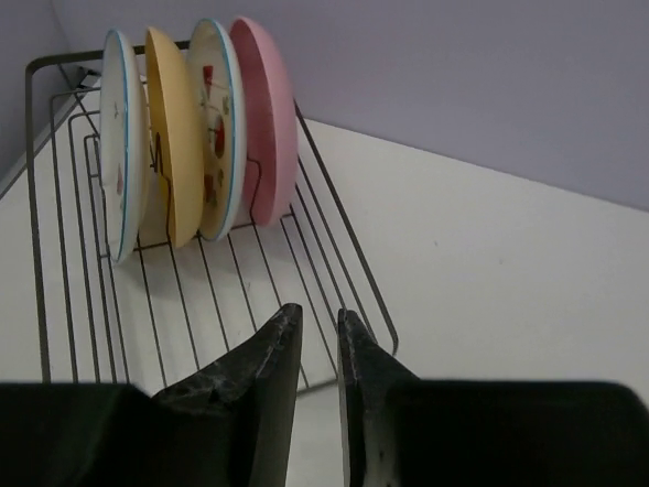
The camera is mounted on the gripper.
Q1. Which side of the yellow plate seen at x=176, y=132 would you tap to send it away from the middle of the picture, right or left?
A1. Right.

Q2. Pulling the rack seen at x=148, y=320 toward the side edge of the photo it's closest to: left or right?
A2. Left.

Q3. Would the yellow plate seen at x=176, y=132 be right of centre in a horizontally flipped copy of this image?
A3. Yes.

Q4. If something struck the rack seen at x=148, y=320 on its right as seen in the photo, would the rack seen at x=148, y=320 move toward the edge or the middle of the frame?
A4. The edge.

